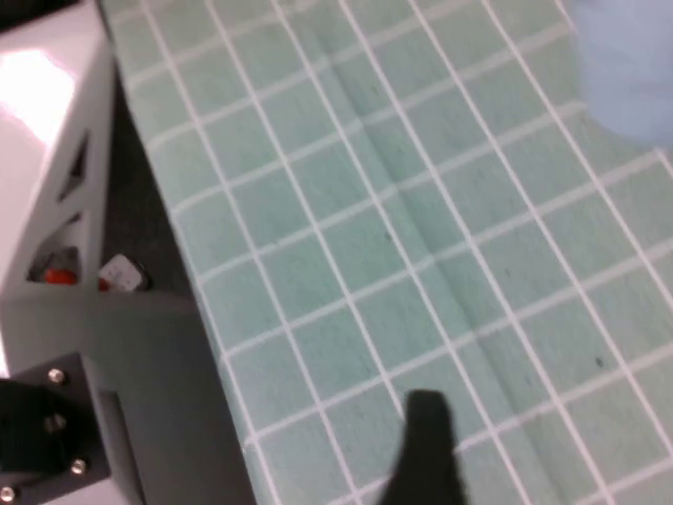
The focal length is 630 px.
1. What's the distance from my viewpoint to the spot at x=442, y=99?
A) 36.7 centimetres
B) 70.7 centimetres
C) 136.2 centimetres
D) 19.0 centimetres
A)
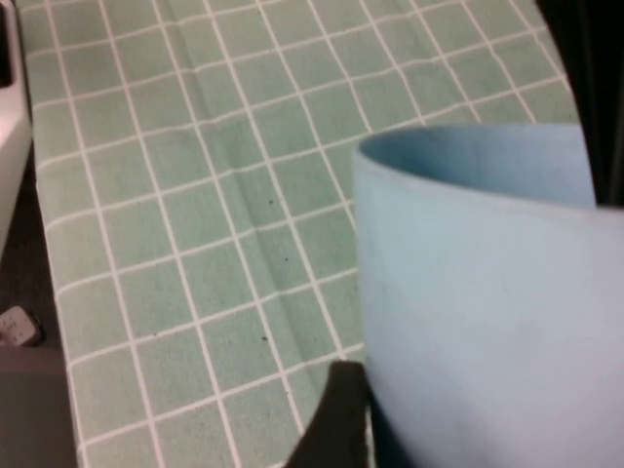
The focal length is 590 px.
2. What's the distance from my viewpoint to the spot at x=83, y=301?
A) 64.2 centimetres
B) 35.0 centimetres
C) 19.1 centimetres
B)
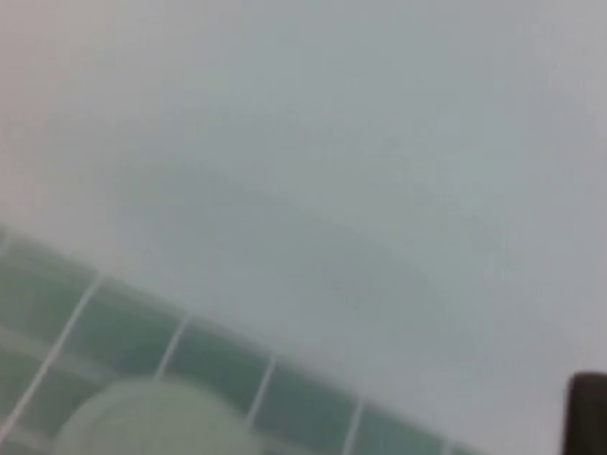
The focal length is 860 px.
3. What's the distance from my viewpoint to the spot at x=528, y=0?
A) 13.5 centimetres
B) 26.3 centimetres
B)
